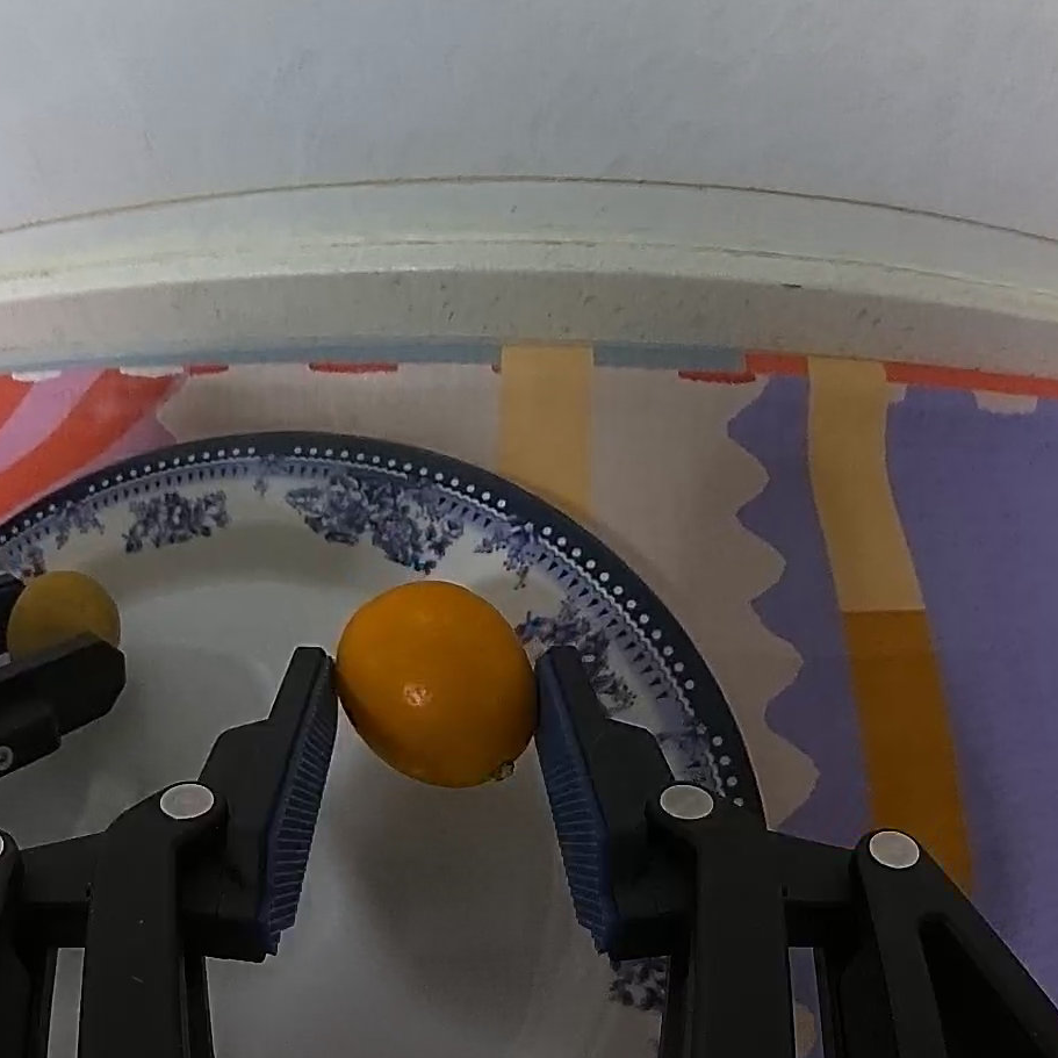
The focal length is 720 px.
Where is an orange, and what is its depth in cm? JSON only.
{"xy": [436, 683], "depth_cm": 10.7}
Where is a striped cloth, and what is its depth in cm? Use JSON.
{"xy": [1005, 604], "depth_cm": 14.1}
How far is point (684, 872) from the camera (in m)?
0.068
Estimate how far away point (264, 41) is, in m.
0.154
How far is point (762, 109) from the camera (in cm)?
14.9
